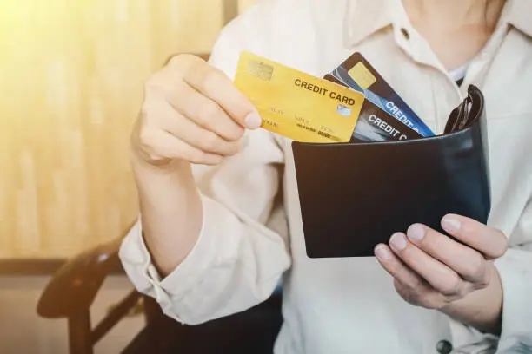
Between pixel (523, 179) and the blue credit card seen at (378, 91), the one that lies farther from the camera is pixel (523, 179).
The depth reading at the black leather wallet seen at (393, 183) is 53.0 cm.
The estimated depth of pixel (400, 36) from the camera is 66.4 cm.
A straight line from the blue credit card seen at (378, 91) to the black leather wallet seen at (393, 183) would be 6.3 cm long.
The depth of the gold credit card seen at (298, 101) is 54.8 cm.
